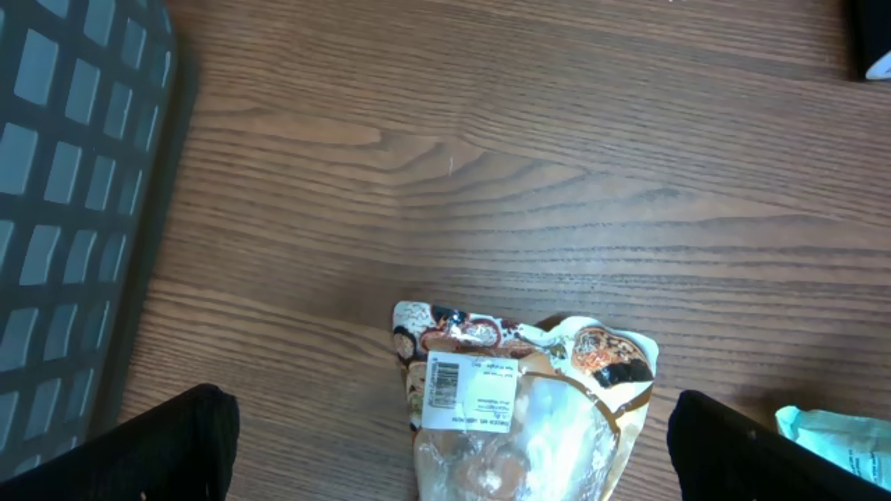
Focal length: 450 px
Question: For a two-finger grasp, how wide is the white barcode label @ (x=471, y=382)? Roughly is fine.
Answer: 48 millimetres

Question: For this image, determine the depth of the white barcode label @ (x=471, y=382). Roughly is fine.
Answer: 239 millimetres

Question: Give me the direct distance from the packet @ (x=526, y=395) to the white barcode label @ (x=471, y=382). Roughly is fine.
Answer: 31 millimetres

